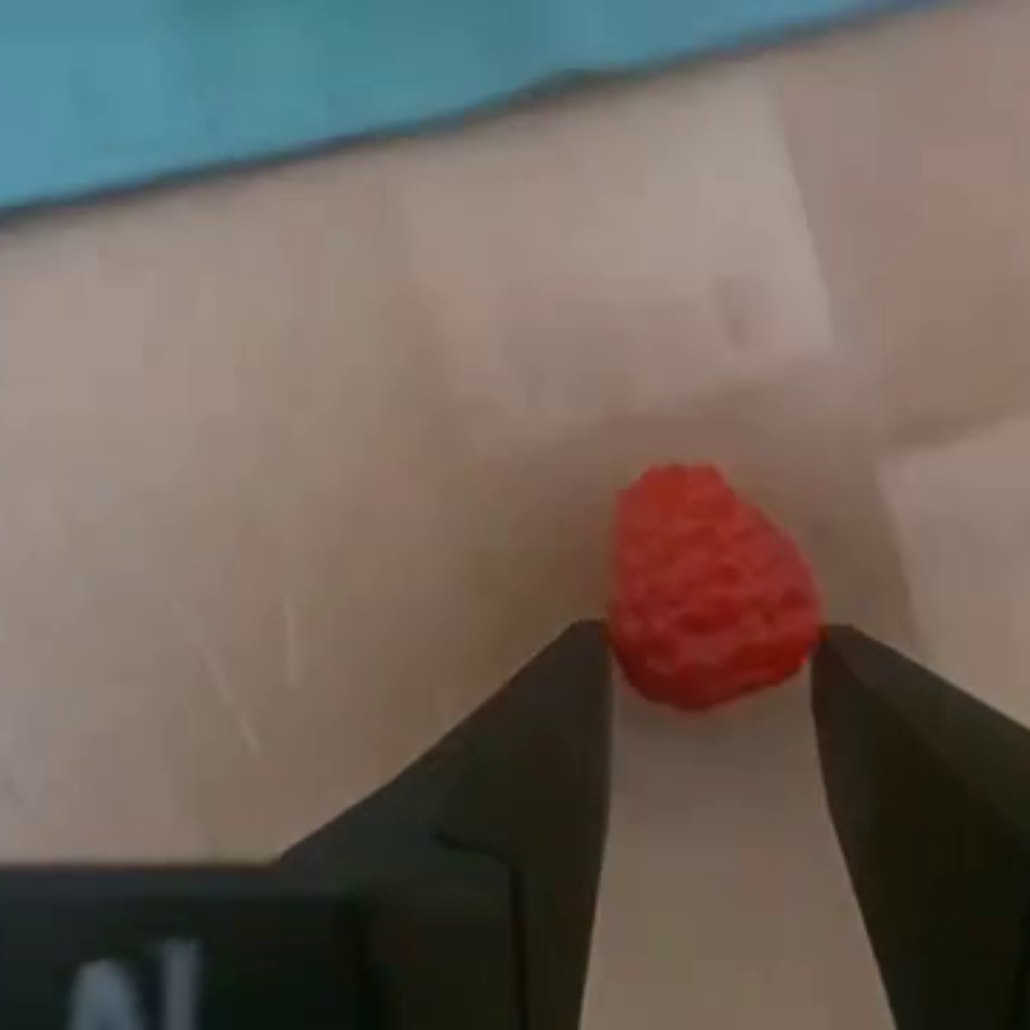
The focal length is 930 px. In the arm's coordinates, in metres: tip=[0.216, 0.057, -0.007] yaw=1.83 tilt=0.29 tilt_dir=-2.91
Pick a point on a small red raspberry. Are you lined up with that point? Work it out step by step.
Small red raspberry: at (710, 585)
Spot straight below the gripper: (733, 667)
Error right in the picture ~ -0.003 m
Error up in the picture ~ 0.010 m
Picture right, in the arm's axes = (cos(yaw), sin(yaw)) = (cos(1.83), sin(1.83)) = (-0.256, 0.967)
Picture up, in the arm's axes = (-sin(yaw), cos(yaw)) = (-0.967, -0.256)
Move = error right * picture right + error up * picture up = -0.003 * (-0.256, 0.967) + 0.010 * (-0.967, -0.256) = (-0.009, -0.005) m
New position = tip + move = (0.216, 0.057) + (-0.009, -0.005) = (0.207, 0.052) m
Distance to move = sqrt((-0.009)**2 + (-0.005)**2) = 0.010 m
Lined up (within 0.02 m)? 0.010 < 0.02, so yes
